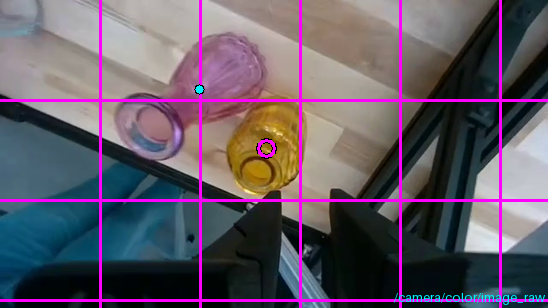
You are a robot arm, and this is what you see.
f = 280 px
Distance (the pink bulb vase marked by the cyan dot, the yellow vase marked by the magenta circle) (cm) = 6.0
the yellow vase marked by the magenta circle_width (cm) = 6.0
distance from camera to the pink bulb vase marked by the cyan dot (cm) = 17.5
